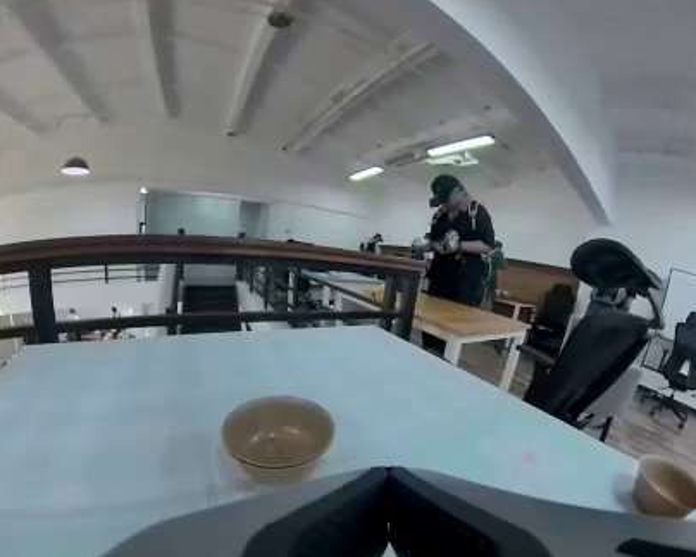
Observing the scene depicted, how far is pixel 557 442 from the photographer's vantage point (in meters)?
0.280

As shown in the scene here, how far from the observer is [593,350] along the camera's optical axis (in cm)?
40.7

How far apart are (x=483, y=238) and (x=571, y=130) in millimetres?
1177

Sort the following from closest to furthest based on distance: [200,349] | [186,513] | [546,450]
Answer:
[186,513], [546,450], [200,349]

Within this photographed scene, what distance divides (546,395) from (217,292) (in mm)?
6228

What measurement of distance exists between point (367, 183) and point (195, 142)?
3806 millimetres

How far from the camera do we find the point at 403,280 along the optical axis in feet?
3.640

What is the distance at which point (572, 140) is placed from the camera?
1599 mm

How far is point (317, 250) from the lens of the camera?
871mm

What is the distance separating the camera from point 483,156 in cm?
402.7

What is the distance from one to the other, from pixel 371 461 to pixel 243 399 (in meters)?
0.218

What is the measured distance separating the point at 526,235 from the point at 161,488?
4.976m

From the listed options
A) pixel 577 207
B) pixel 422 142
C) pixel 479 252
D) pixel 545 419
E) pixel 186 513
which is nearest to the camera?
pixel 186 513

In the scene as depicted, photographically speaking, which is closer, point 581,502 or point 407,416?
point 581,502

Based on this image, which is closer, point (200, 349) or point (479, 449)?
point (479, 449)

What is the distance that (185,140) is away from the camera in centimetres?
487.1

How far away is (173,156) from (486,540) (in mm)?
6516

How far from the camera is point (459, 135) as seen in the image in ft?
12.621

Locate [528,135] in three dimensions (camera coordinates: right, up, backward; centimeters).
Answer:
(247.0, 222.6, -320.5)

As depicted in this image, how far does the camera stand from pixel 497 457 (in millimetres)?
257

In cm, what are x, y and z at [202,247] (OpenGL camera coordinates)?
(-39.6, 9.7, -70.0)

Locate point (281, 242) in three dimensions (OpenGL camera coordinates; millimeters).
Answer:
(-202, 113, -818)

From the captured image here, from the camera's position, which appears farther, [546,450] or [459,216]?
[459,216]
